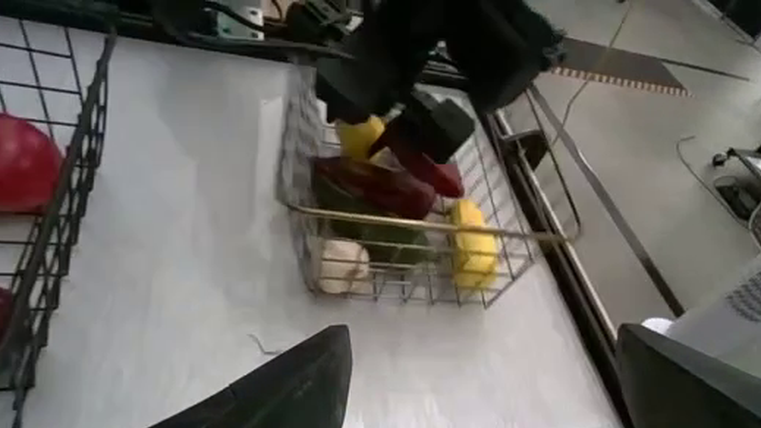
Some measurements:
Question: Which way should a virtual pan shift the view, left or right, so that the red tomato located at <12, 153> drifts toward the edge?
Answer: right

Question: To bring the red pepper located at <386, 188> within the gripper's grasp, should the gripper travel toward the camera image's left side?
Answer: yes

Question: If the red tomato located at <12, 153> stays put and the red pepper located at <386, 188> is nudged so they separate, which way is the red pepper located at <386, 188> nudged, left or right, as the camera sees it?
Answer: right

